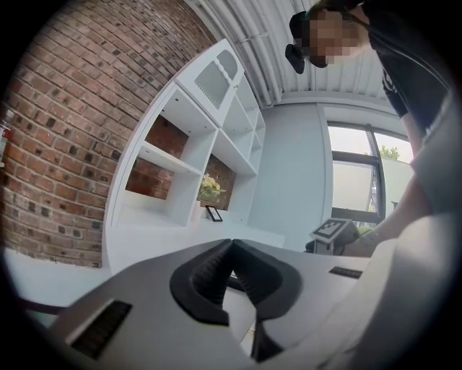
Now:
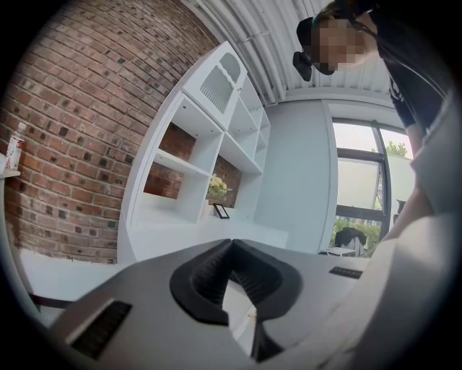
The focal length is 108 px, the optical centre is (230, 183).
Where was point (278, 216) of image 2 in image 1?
[272, 219]
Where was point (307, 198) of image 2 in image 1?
[302, 200]
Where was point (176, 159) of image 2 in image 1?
[165, 154]
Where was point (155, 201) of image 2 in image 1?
[142, 202]
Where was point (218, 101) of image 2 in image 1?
[213, 97]
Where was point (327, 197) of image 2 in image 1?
[322, 200]
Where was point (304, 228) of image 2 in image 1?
[299, 231]
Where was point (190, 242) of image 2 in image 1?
[176, 248]
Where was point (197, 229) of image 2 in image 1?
[186, 233]
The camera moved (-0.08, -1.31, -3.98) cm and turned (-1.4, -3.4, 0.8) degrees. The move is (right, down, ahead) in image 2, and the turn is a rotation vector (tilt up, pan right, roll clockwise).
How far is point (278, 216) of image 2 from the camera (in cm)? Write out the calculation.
In image 1: (272, 219)
Lens distortion: small
Corrected for the turn = (272, 219) rotated by (1.4, 3.4, -0.8) degrees = (280, 216)
Shift in x = 280 − 278 = 2 px, too small to triangulate
Depth ≈ 114.9 cm
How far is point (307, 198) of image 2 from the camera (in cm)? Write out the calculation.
In image 1: (302, 200)
Lens distortion: too large to triangulate
Depth ≈ 103.9 cm
